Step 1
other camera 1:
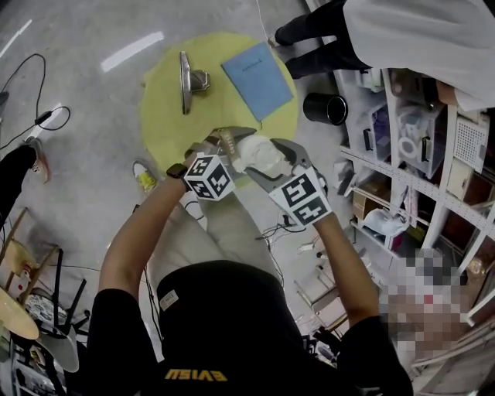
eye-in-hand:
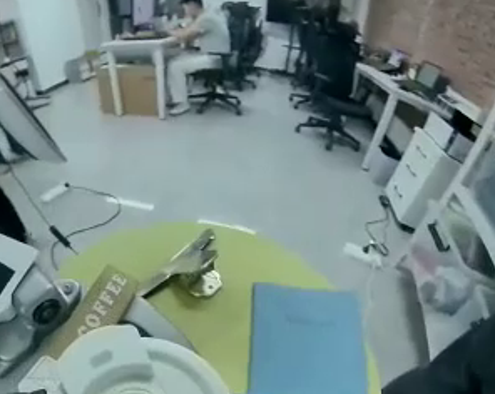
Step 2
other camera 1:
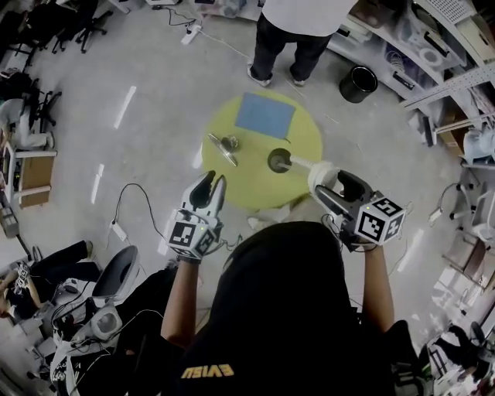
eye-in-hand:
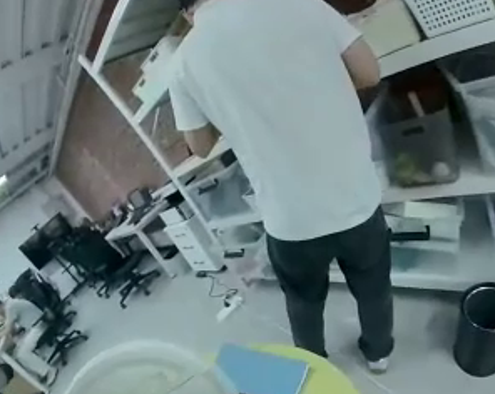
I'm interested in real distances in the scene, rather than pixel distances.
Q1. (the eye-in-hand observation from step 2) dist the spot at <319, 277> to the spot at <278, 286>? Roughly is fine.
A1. 3 feet

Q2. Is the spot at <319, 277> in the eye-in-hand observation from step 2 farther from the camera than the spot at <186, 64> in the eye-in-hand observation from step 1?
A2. no

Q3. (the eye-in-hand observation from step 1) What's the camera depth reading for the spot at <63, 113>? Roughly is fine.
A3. 9 feet

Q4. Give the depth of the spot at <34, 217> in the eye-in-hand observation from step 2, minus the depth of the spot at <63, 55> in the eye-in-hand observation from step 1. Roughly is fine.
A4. 3 feet

